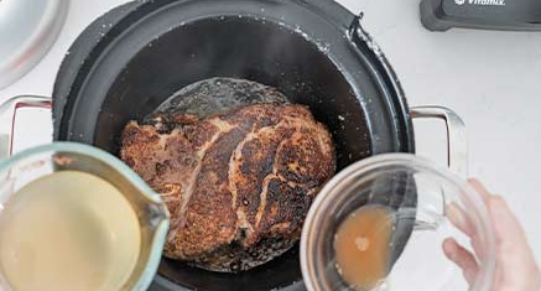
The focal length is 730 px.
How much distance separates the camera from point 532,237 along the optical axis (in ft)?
3.00

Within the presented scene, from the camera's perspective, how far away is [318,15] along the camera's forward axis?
2.22 ft

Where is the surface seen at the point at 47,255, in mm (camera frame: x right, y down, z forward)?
(-179, 88, 574)

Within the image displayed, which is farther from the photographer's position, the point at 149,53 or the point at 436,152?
the point at 436,152

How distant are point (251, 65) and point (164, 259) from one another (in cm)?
22

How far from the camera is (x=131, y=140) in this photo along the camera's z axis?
2.34 ft

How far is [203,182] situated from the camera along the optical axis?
718 millimetres

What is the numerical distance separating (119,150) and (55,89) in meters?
0.11

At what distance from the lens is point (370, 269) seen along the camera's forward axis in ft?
2.10

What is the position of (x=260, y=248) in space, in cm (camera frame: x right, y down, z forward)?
(-1, 10, 73)

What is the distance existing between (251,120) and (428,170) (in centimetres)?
19

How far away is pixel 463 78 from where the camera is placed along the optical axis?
923 mm

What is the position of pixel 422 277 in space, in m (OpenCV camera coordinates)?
(0.14, 0.12, 0.68)

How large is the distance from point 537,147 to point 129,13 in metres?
0.55

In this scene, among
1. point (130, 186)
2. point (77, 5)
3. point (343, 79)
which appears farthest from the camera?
point (77, 5)

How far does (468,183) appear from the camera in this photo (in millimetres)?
645

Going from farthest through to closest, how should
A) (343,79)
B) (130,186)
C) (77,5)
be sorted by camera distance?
(77,5) → (343,79) → (130,186)

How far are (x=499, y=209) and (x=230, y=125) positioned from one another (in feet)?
0.87

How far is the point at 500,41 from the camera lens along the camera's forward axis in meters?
0.93

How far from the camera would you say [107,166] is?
0.58 meters

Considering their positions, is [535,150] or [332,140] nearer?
[332,140]

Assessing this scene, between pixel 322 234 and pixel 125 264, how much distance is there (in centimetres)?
17

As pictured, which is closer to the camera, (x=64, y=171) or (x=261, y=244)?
(x=64, y=171)
